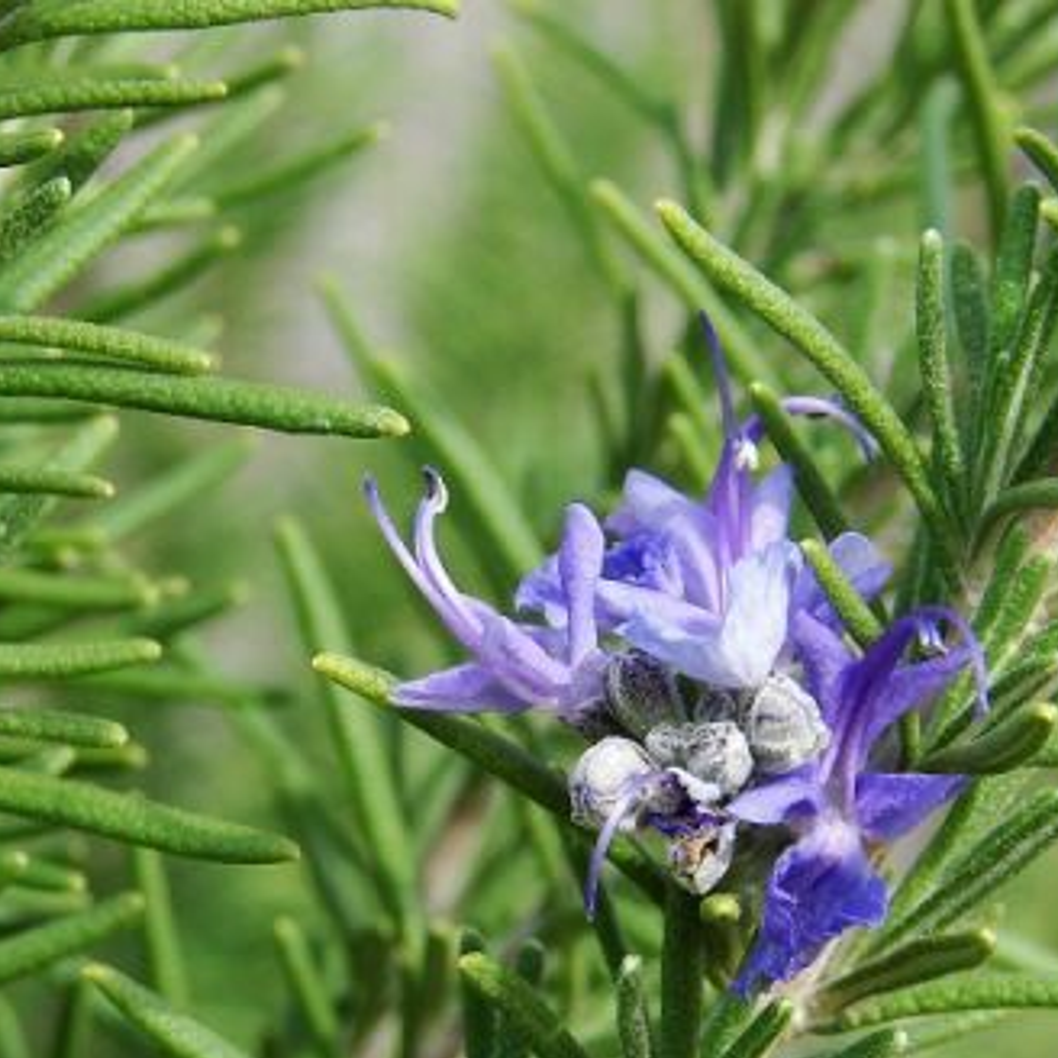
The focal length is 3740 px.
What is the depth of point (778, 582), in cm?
16.6
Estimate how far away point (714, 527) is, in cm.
17.1
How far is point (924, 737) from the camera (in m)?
0.169
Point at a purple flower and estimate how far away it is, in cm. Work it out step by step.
Pixel: (849, 788)
Edge pixels: (753, 991), (920, 611)
Apparent size = sqrt((920 - 753)**2 + (991 - 611)**2) = 415 px
Real size ~ 1.8 cm
Depth = focal length * real size / apparent size = 3740 * 1.8 / 415 = 16.2 cm
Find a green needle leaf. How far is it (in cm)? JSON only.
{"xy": [49, 801], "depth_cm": 18.1}
